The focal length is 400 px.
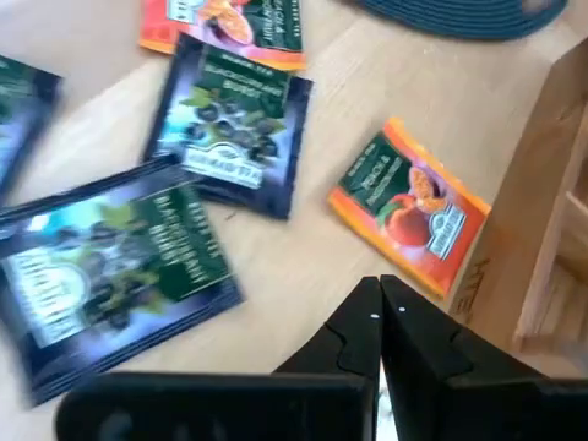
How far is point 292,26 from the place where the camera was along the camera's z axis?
0.701 ft

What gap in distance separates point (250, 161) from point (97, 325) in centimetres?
8.8

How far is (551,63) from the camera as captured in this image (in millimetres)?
279

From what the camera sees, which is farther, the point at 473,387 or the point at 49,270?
the point at 49,270

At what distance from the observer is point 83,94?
0.17 m

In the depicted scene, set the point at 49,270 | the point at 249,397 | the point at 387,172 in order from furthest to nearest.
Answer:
1. the point at 387,172
2. the point at 49,270
3. the point at 249,397

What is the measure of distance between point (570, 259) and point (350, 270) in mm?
124

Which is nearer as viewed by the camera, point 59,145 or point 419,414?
point 419,414

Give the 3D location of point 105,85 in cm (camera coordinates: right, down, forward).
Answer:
(-7.9, -5.7, 17.4)

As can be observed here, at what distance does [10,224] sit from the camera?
0.479 ft

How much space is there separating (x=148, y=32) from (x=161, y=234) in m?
0.10

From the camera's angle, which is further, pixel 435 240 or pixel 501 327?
pixel 435 240

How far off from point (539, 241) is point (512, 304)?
32mm

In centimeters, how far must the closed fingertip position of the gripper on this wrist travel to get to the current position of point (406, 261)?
8.7

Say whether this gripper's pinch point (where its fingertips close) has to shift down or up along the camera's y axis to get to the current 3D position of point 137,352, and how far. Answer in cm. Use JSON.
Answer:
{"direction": "down", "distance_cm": 2.7}

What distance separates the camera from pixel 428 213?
19.8 cm

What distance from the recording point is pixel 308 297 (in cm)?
17.1

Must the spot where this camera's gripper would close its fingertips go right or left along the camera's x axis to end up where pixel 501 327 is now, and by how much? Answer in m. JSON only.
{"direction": "right", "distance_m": 0.061}

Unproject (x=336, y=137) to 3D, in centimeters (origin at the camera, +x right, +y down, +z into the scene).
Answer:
(2.2, -4.2, 20.1)

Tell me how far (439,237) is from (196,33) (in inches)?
6.09

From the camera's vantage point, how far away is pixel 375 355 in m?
0.06

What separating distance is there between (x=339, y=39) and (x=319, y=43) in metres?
0.01

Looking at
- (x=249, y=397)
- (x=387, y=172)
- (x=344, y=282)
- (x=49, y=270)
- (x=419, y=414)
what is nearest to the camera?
(x=249, y=397)

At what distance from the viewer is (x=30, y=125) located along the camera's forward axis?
0.16 metres

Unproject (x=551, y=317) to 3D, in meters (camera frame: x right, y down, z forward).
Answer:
(0.138, 0.052, 0.199)

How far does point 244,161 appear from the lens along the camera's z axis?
180mm

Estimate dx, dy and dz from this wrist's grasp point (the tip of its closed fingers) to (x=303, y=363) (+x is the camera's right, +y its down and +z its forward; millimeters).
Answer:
(-19, 1, -48)
